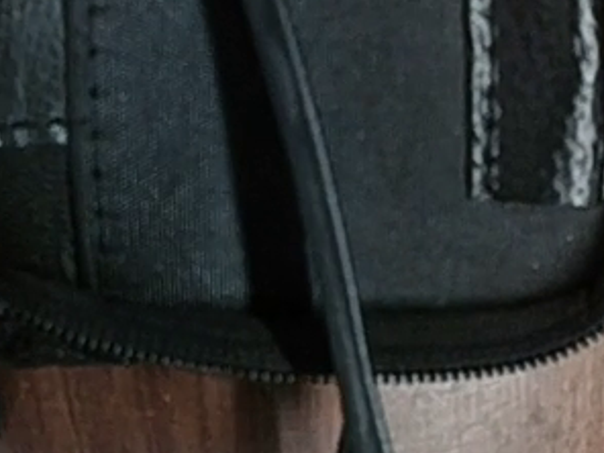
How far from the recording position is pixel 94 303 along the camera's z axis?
0.090 metres

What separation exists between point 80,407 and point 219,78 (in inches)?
2.21

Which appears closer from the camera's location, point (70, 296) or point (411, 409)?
point (70, 296)

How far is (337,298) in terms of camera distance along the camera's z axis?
0.272 feet

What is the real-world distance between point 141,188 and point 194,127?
1.1 cm

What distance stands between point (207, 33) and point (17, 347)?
0.051 metres

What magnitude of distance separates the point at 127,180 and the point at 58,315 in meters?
0.020

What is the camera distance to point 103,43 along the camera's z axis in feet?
0.269

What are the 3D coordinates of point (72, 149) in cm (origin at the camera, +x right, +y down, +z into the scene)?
(-2.9, -1.0, 8.4)

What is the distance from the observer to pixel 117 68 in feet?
0.273

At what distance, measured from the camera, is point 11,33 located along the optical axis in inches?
3.11

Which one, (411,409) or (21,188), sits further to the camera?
(411,409)

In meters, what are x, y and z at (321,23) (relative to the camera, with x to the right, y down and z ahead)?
(0.002, -0.027, 0.088)

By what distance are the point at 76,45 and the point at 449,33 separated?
0.164 ft

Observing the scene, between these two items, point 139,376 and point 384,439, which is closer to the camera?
point 384,439

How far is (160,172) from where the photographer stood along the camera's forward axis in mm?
89

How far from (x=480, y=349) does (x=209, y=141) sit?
50 millimetres

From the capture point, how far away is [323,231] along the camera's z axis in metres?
0.084

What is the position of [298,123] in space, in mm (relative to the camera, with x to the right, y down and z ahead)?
(0, -13, 86)

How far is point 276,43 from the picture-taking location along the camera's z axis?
8.5 cm

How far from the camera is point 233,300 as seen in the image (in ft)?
0.312
